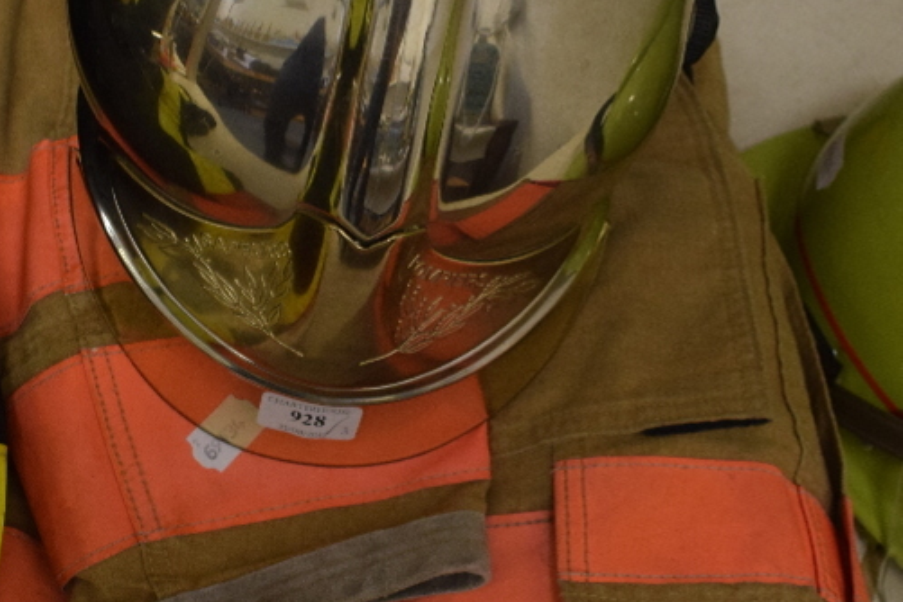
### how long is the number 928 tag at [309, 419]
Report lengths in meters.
roughly 0.039 m

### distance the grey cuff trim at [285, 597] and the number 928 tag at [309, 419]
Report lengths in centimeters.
roughly 6.8 cm

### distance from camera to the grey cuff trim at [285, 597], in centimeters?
roughly 59.2 cm

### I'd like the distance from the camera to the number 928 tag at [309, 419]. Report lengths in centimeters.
roughly 60.2 cm

